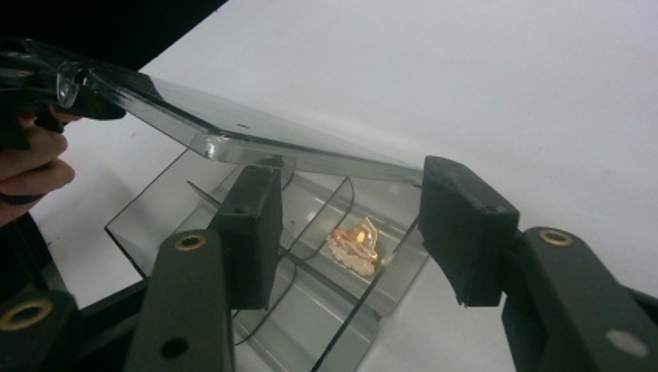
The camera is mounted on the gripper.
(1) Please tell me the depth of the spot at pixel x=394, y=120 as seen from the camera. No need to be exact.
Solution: 263mm
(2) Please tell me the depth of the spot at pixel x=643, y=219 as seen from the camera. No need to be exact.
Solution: 167mm
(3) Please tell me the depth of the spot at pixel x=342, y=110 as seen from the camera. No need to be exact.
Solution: 290mm
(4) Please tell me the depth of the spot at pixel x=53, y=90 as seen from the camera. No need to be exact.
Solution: 178mm
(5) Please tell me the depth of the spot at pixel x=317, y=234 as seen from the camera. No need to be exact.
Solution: 220mm
